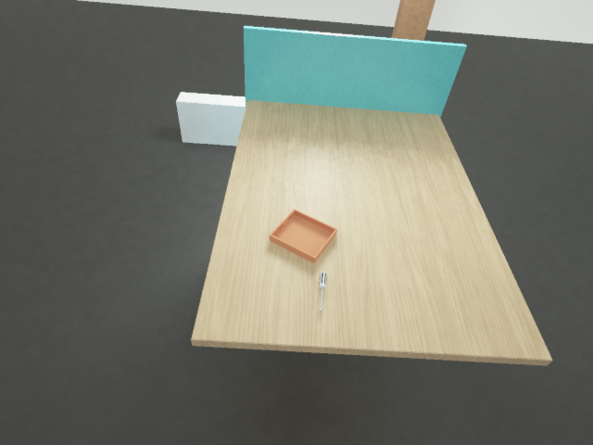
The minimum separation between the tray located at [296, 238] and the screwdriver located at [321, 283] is 1.6 inches.
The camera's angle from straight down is 45°.
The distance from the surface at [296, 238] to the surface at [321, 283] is 6.7 inches.
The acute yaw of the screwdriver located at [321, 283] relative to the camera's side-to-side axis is 84°.
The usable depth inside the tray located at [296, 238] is 0.7 inches.
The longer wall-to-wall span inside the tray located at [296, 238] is 5.4 inches.
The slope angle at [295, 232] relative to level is 0°.
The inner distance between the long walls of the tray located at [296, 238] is 4.8 inches.
